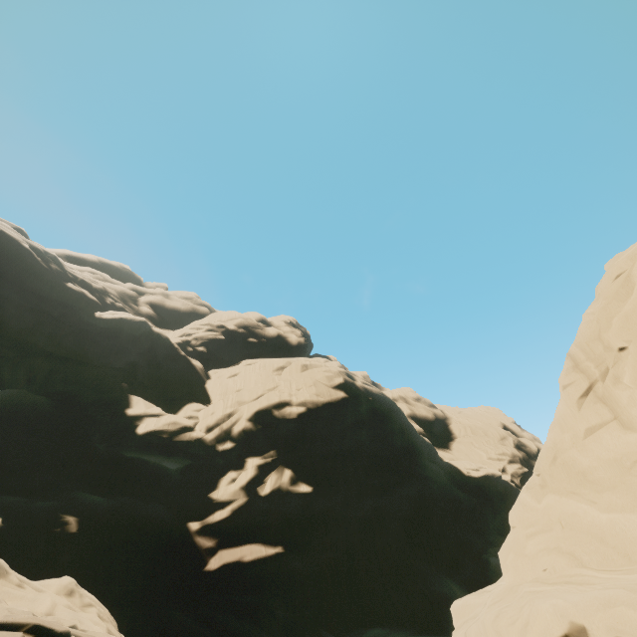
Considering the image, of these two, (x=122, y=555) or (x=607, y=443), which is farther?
(x=122, y=555)

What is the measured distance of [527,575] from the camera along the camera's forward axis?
14367 mm

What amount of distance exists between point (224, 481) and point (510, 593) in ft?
95.6

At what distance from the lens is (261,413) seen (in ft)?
132

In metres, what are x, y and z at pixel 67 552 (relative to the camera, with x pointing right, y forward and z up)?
(-18.93, 23.98, -17.65)

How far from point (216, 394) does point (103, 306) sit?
31142 mm

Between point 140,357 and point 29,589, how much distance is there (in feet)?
157

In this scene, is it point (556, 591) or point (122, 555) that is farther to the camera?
point (122, 555)

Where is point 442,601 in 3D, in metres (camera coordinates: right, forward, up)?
(13.12, 33.72, -29.98)

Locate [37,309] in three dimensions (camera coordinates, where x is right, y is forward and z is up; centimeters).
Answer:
(-4116, 4662, 138)

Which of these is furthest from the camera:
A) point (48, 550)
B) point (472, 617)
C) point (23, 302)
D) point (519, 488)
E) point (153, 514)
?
point (519, 488)

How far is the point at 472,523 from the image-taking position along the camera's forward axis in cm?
4869

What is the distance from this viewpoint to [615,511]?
13.0 m

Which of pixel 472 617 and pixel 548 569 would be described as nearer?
pixel 548 569

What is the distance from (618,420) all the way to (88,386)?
163 ft

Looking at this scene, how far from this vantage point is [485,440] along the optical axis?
7200 centimetres

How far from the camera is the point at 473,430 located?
7681 centimetres

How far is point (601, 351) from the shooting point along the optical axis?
1681cm

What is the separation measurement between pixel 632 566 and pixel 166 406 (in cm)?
4664

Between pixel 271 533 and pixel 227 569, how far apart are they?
555cm

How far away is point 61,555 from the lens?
77.5 ft

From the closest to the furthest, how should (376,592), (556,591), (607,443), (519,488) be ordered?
1. (556,591)
2. (607,443)
3. (376,592)
4. (519,488)

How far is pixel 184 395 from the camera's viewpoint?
4772 cm
